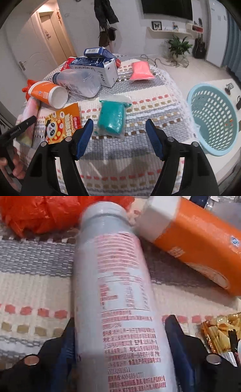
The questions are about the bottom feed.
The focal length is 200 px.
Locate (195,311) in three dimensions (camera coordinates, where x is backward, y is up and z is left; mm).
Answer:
(-150, -15, -59)

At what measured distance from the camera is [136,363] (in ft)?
0.259

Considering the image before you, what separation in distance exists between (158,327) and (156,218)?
0.063 metres

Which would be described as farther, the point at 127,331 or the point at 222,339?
the point at 222,339

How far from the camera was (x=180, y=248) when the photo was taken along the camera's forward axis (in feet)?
0.409

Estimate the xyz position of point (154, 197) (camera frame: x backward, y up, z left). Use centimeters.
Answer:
(-10.7, 5.6, -2.0)

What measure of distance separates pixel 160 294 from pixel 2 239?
145mm

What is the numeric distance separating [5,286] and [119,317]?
0.097 metres

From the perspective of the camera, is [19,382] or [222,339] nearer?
[19,382]

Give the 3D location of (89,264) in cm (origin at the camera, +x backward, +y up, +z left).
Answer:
(-11.1, 1.6, 1.7)

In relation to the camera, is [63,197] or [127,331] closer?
[127,331]

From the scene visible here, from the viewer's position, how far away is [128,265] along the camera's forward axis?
0.108m

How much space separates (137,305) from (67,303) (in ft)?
0.197

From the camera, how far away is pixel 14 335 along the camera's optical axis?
0.117m

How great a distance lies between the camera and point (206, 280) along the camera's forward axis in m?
0.168

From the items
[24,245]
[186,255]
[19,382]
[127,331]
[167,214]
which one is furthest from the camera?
[24,245]

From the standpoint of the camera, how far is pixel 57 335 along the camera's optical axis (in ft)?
0.405

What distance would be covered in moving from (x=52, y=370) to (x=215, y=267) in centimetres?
11.8

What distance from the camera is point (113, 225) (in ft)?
0.403

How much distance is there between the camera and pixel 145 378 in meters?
0.076

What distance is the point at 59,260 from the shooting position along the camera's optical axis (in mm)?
152

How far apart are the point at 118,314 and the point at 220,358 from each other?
0.167 ft

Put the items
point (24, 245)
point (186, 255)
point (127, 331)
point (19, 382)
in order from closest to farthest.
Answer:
point (19, 382) < point (127, 331) < point (186, 255) < point (24, 245)
